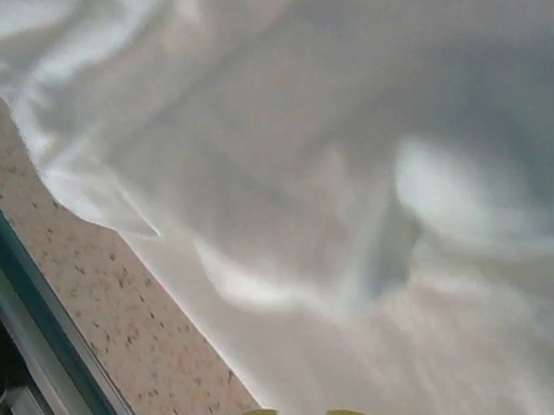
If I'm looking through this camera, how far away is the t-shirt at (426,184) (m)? 0.129 metres
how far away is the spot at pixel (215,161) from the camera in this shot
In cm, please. 16.2 centimetres
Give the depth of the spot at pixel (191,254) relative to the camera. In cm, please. 18.6 centimetres
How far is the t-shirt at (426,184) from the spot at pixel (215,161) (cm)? 6.6 centimetres
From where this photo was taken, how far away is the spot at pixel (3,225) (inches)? 9.9 inches
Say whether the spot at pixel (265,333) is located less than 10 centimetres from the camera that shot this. no
